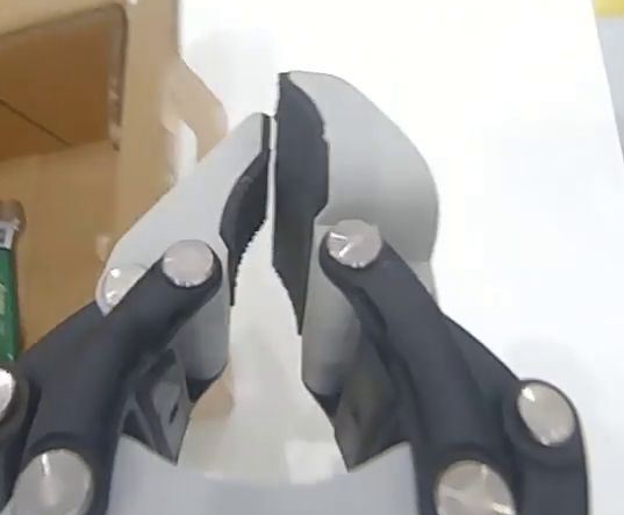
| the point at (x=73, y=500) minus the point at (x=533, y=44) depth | -382 mm. |
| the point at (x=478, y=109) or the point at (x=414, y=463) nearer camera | The point at (x=414, y=463). |
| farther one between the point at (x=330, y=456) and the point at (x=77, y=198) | The point at (x=77, y=198). |
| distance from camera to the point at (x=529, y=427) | 76 mm. |
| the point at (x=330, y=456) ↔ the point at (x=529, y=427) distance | 338 mm. |
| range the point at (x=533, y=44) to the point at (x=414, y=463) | 455 mm. |
